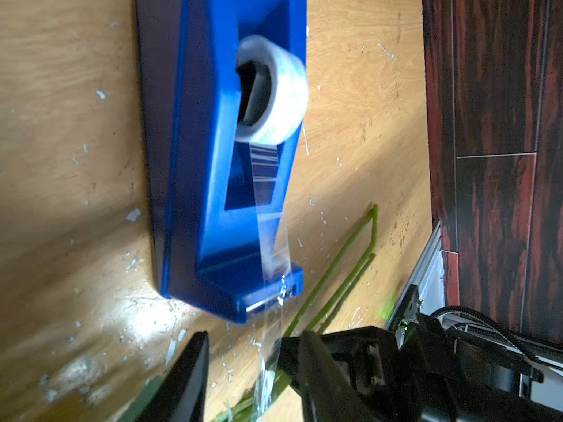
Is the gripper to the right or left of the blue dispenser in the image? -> right
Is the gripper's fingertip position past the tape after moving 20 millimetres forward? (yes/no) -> No.
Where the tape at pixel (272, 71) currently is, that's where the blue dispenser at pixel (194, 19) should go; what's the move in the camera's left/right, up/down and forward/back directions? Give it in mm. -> right 29; down 17; forward 2
